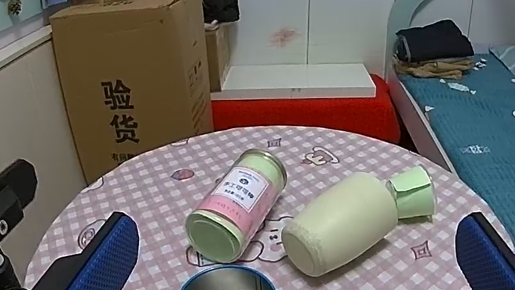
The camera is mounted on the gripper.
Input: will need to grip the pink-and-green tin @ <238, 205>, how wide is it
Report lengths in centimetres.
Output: 6.7 centimetres.
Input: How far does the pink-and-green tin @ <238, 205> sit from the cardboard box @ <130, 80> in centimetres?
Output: 93.3 centimetres.
